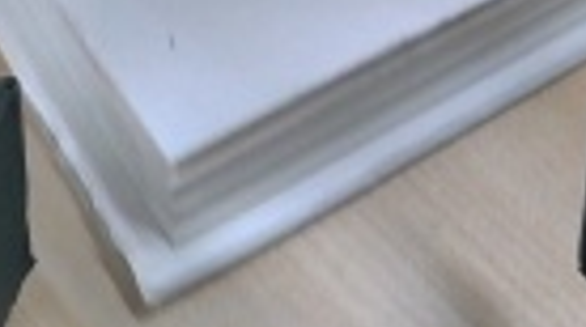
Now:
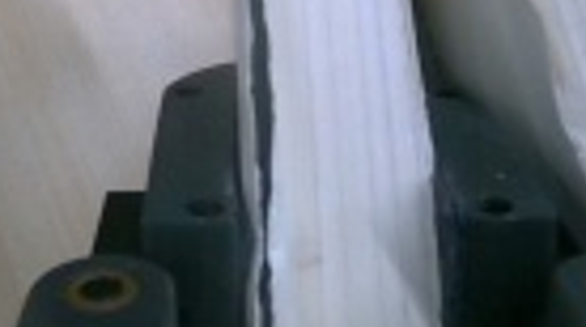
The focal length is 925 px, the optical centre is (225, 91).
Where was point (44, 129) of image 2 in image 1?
out of view
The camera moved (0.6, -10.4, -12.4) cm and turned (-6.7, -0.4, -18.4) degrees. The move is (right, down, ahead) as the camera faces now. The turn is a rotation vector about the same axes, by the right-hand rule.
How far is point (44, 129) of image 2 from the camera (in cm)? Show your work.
In image 1: out of view, so can't triangulate
Estimated depth ~ 28.6 cm
